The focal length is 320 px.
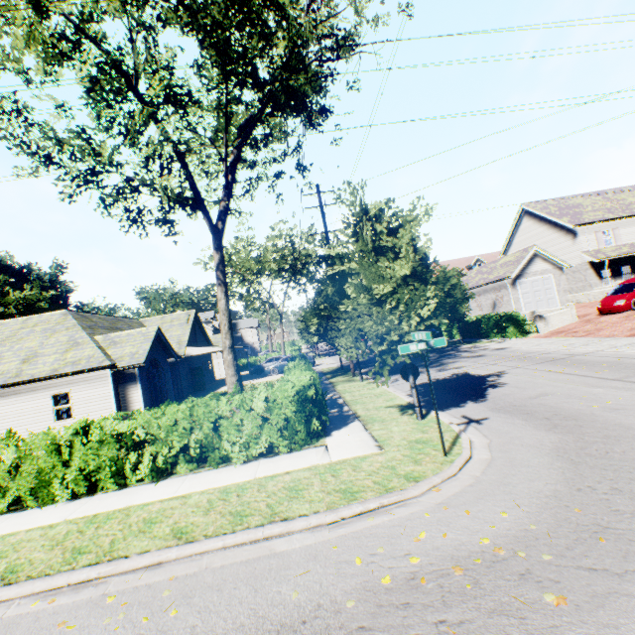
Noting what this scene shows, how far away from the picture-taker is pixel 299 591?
3.71 meters

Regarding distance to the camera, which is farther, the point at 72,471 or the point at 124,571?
the point at 72,471

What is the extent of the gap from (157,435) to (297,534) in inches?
193

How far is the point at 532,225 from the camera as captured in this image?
1335 inches

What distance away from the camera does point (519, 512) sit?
4.31 metres

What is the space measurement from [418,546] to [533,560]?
1.25 meters

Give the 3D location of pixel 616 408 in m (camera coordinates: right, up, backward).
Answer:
(6.79, -2.06, -7.21)

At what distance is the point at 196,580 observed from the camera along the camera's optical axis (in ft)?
13.8

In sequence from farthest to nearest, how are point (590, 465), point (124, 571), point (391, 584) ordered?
point (590, 465) → point (124, 571) → point (391, 584)

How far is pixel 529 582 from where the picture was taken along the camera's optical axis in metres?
3.22

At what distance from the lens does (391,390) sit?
43.4ft

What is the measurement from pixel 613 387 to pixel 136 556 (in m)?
11.6

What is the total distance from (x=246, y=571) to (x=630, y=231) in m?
40.5

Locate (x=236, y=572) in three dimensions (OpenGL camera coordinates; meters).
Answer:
(-1.08, -3.40, -4.23)

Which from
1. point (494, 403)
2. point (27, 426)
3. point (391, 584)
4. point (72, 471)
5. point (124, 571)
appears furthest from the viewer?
point (27, 426)

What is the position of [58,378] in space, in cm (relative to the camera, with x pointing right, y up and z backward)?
(-1332, -313, -1630)

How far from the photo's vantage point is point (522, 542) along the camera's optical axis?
149 inches

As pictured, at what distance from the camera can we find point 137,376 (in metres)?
17.3

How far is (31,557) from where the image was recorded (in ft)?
17.7

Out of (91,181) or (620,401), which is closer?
(620,401)

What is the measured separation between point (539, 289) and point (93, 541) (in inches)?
1317

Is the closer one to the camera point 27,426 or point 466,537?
point 466,537

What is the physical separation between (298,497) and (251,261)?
3656cm
